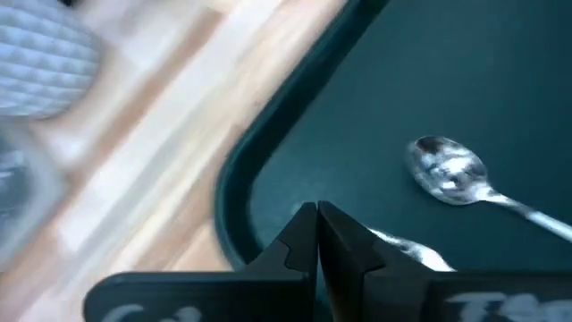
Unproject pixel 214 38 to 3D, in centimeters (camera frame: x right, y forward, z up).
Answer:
(-7.6, 29.5, 12.9)

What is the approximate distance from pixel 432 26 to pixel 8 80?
1.237 ft

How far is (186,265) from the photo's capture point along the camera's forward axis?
22.6 cm

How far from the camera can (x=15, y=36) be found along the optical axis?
25.6 cm

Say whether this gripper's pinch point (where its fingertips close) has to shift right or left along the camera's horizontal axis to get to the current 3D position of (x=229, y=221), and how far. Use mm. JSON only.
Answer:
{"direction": "left", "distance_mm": 55}

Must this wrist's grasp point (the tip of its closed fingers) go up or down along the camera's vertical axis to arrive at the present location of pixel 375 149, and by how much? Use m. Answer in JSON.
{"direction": "up", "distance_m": 0.029}

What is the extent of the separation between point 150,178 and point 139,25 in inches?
7.69

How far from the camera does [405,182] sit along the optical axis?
0.654ft

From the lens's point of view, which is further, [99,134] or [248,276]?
[99,134]

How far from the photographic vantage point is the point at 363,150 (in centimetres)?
21.4

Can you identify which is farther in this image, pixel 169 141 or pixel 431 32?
pixel 169 141

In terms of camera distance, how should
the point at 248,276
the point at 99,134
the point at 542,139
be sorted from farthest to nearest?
the point at 99,134 → the point at 542,139 → the point at 248,276

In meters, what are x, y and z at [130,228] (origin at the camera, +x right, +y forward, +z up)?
(-0.138, 0.251, -0.056)

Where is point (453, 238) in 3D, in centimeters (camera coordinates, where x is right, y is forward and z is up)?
(10.4, 18.1, -4.7)

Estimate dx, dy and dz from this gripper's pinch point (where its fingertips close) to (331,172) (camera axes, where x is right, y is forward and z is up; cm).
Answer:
(2.1, 10.7, 1.3)

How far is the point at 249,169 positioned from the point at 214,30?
164 mm

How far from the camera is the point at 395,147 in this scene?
0.685 feet

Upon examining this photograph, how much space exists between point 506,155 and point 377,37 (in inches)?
5.23

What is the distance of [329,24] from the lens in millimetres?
237

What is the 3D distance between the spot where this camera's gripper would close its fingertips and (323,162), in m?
0.11

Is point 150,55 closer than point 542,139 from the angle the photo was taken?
No

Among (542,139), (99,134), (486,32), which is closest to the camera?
(542,139)

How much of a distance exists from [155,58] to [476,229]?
32.9 centimetres

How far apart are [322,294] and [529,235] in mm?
130

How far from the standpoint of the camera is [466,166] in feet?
0.59

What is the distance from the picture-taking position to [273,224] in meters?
0.22

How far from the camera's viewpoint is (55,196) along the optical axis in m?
0.28
